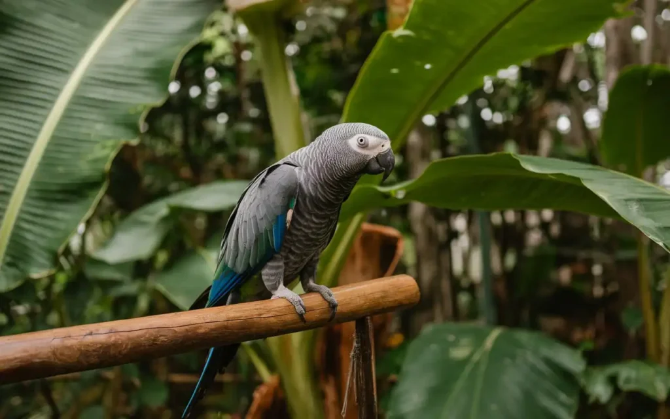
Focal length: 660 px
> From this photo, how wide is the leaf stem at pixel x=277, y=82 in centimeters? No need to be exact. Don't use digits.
five centimetres
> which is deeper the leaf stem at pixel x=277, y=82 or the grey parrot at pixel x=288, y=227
the leaf stem
